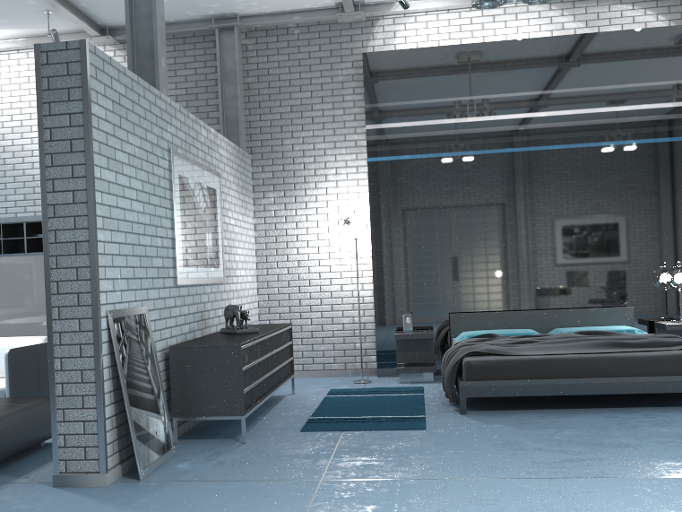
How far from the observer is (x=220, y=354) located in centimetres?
539

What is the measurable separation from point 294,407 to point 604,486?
326cm

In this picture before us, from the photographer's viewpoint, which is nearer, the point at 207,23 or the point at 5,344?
the point at 5,344

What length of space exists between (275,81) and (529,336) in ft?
13.0

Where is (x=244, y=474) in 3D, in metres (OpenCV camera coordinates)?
(-0.56, 1.25, 4.51)

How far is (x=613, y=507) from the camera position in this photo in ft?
12.0

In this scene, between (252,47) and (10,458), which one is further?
(252,47)

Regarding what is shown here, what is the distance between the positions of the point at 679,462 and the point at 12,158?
305 inches

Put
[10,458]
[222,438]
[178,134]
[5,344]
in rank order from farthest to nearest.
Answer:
1. [5,344]
2. [178,134]
3. [222,438]
4. [10,458]

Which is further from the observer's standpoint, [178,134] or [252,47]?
[252,47]

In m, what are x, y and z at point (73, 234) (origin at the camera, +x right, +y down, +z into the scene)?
(-1.50, -0.12, 4.39)

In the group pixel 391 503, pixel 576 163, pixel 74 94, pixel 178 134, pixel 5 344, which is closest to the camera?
pixel 391 503

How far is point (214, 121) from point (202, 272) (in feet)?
9.57

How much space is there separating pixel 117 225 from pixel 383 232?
424 cm

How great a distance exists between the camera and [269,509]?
150 inches

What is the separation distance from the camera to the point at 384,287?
8.57 meters

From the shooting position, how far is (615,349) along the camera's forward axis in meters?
6.37

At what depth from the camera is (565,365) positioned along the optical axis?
6.12 metres

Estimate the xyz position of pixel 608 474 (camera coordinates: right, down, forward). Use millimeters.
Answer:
(1412, 1155, 4246)

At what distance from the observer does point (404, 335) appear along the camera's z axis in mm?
8037

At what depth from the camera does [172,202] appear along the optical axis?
583 cm

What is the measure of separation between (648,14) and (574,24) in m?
0.75

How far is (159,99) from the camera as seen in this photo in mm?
5693
